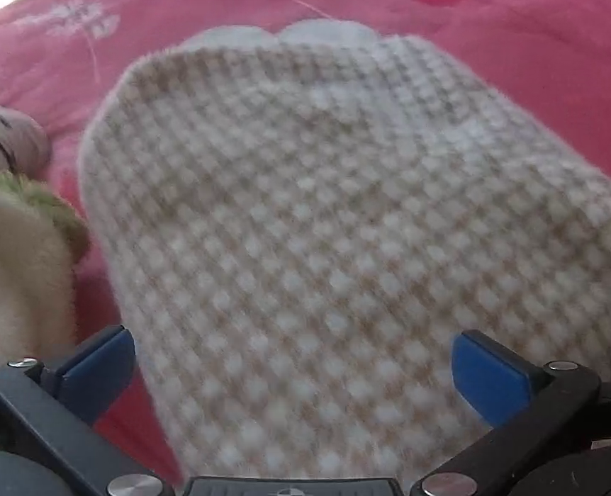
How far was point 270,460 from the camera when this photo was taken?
170mm

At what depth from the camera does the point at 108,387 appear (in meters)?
0.122

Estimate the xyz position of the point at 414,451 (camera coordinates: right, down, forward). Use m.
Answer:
(0.035, 0.067, 0.162)

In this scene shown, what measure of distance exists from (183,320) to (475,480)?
160 millimetres

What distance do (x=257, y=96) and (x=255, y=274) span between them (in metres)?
0.111

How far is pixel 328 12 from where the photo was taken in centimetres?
48.3

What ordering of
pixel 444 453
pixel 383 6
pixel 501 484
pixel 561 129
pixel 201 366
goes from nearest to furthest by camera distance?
pixel 501 484, pixel 444 453, pixel 201 366, pixel 561 129, pixel 383 6

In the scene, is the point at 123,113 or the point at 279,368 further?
the point at 123,113

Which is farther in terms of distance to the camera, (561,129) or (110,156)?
(561,129)

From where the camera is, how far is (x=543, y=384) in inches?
3.98

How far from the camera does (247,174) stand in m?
0.241

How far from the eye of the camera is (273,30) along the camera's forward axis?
18.45 inches

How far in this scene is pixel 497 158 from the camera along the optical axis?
24.2cm

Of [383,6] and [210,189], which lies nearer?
[210,189]

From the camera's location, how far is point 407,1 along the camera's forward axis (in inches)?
19.08

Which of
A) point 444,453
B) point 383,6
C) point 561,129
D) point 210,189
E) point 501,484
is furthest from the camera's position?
point 383,6

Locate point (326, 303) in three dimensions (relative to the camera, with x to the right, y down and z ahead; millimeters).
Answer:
(8, 21, 197)

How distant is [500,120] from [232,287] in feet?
0.542

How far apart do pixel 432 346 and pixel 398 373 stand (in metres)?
0.016

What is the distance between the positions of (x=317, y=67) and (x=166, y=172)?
0.380ft

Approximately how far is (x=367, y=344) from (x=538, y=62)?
33.5 centimetres

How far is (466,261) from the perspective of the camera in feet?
0.665

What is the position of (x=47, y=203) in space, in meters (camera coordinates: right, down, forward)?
(-0.145, -0.023, 0.275)
